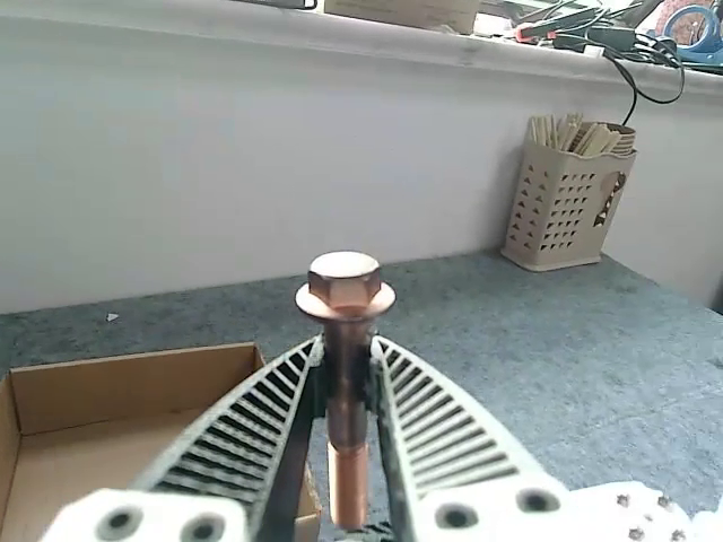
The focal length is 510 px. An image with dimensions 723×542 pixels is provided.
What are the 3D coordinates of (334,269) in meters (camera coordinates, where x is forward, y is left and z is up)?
(0.106, 0.006, 0.000)

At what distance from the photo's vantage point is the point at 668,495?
1.170ft

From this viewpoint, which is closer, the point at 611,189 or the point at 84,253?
the point at 84,253

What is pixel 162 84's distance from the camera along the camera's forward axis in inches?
16.56

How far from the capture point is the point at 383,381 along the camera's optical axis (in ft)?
0.344

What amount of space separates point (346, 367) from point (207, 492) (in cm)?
4.2

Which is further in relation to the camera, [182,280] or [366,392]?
[182,280]

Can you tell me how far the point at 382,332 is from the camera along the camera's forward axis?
0.495 m

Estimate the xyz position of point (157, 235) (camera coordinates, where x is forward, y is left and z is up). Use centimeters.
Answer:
(47.9, 19.1, 3.3)

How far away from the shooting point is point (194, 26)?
38.9 centimetres

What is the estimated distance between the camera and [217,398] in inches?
14.74

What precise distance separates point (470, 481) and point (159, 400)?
32.4 cm

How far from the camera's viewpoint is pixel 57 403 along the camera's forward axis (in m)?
0.327

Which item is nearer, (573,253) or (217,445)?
(217,445)

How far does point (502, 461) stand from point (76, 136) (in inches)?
17.08

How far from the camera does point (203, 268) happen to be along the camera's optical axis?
20.31 inches

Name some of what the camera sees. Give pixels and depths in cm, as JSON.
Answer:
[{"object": "bolt", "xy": [346, 289], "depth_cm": 10.4}]

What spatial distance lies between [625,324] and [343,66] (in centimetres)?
41.4
